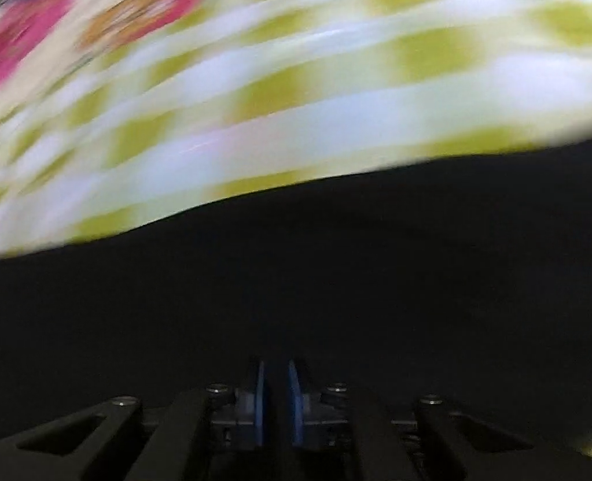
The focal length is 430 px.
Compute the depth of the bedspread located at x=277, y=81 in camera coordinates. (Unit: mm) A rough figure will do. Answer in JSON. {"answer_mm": 297}
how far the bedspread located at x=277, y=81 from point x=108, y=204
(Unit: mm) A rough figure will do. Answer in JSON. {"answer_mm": 147}
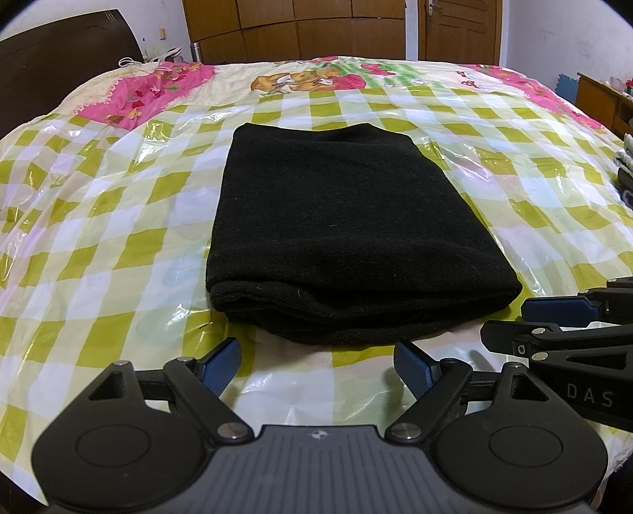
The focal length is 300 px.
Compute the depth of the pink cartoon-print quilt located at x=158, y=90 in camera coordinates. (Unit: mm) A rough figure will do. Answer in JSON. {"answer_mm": 756}
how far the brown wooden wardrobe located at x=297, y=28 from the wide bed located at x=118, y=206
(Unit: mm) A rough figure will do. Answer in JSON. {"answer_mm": 2184}
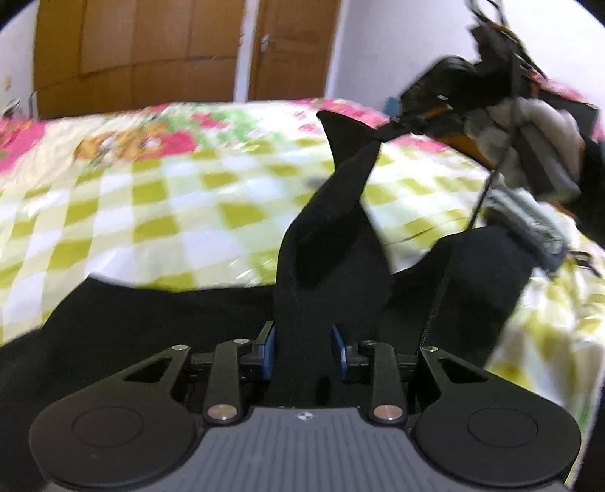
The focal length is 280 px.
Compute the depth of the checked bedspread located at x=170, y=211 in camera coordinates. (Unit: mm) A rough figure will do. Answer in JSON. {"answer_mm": 325}
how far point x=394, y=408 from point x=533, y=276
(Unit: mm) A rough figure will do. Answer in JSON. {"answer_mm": 448}
